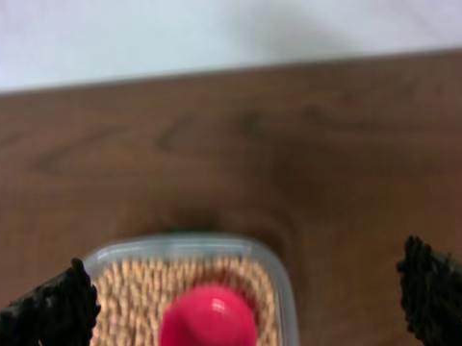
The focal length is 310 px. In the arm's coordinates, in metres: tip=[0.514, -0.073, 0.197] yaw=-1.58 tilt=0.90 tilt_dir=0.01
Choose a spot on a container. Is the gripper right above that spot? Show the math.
Container: at (169, 246)
Where the gripper would land: (241, 310)
Offset right in the picture ~ -0.053 m
Offset up in the picture ~ 0.043 m
Picture right, in the arm's axes = (cos(yaw), sin(yaw)) = (cos(-1.58), sin(-1.58)) = (-0.009, -1.000)
Picture up, in the arm's axes = (-sin(yaw), cos(yaw)) = (1.000, -0.009)
Move = offset right * picture right + offset up * picture up = -0.053 * (-0.009, -1.000) + 0.043 * (1.000, -0.009) = (0.043, 0.053) m
Goal = tip + move = (0.514, -0.073) + (0.043, 0.053) = (0.557, -0.020) m
Distance to move = sqrt(0.043**2 + 0.053**2) = 0.068 m
Lined up (within 0.02 m)? 0.068 >= 0.02, so no
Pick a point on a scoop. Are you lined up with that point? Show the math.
Scoop: at (208, 320)
Where the gripper would land: (241, 310)
Offset right in the picture ~ -0.023 m
Offset up in the picture ~ -0.007 m
Picture right, in the arm's axes = (cos(yaw), sin(yaw)) = (cos(-1.58), sin(-1.58)) = (-0.009, -1.000)
Picture up, in the arm's axes = (-sin(yaw), cos(yaw)) = (1.000, -0.009)
Move = offset right * picture right + offset up * picture up = -0.023 * (-0.009, -1.000) + (-0.007) * (1.000, -0.009) = (-0.007, 0.023) m
Goal = tip + move = (0.514, -0.073) + (-0.007, 0.023) = (0.507, -0.050) m
Distance to move = sqrt((-0.007)**2 + 0.023**2) = 0.024 m
Lined up (within 0.02 m)? 0.024 >= 0.02, so no
